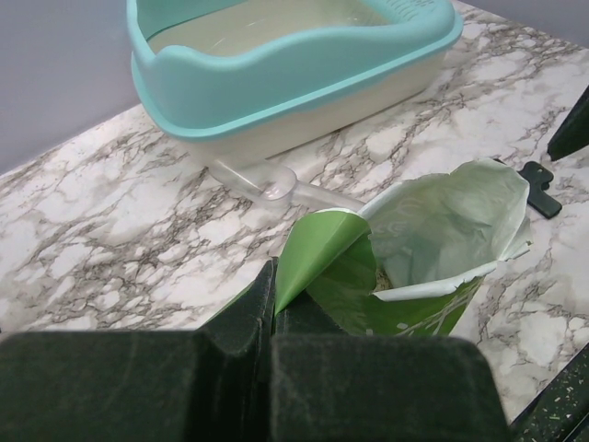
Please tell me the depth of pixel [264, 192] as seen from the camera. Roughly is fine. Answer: 47 centimeters
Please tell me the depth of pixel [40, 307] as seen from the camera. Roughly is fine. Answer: 44 centimeters
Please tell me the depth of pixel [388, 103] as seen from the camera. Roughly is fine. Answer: 55 centimeters
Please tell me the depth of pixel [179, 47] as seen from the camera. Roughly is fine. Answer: 39 centimeters
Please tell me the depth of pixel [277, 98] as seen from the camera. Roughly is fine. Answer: 44 centimeters
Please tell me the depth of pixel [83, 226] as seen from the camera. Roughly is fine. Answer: 51 centimeters
